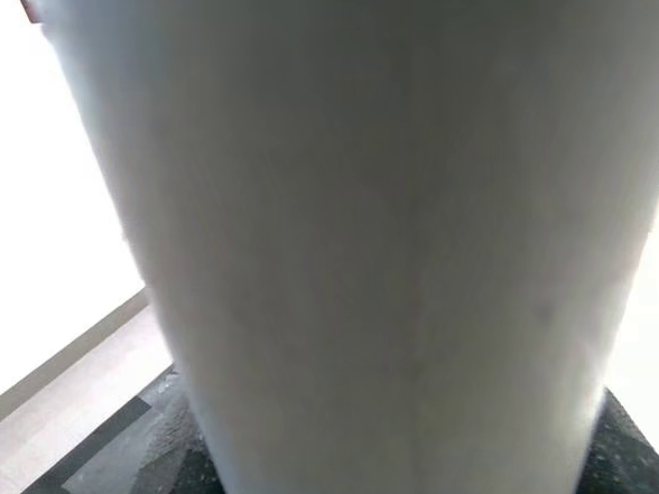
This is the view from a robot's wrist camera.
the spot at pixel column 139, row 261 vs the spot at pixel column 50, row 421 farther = spot at pixel column 50, row 421
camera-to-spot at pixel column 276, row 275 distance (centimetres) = 5.0
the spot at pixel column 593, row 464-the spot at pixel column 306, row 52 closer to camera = spot at pixel column 306, row 52
